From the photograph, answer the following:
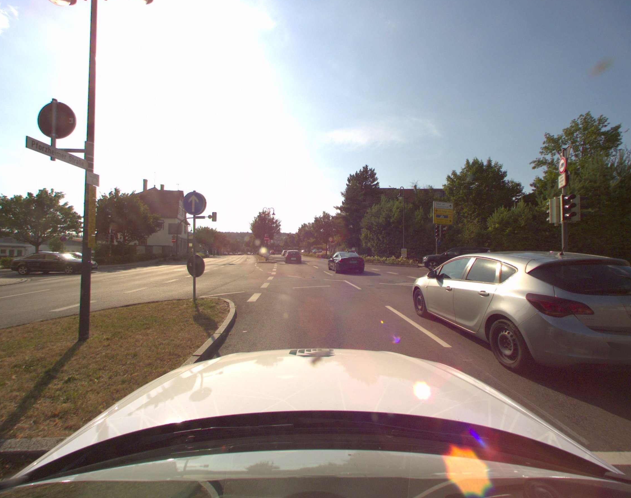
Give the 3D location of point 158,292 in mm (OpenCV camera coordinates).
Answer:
(-5749, 1561, 9784)

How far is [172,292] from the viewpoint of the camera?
9.82 meters

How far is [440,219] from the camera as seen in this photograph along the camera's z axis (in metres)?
22.0

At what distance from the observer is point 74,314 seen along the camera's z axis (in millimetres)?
5923

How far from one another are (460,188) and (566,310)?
129 feet

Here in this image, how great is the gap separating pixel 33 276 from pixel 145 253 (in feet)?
81.7

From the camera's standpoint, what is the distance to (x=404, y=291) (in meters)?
9.50

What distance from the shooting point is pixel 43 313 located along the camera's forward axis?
6.48 meters

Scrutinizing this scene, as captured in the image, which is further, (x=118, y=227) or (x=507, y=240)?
(x=118, y=227)

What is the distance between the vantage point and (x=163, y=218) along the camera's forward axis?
43.7 metres

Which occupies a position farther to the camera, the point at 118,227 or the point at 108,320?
the point at 118,227

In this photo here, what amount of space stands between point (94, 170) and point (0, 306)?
6761 millimetres

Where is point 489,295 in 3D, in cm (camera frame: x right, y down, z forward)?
(236, 63, 377)

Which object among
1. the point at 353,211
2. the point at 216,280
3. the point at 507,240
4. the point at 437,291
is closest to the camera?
the point at 437,291

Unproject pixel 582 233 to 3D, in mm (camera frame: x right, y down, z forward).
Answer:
(16402, -926, 17237)

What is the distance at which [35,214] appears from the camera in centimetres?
2420

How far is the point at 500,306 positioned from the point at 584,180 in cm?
2010

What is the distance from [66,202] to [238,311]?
34.4 meters

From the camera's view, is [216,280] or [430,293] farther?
[216,280]

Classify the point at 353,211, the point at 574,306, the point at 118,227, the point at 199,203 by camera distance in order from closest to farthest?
the point at 574,306
the point at 199,203
the point at 118,227
the point at 353,211

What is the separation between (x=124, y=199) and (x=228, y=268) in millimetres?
22255

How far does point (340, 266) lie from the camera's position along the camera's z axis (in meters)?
16.6

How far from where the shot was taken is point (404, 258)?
2373 centimetres
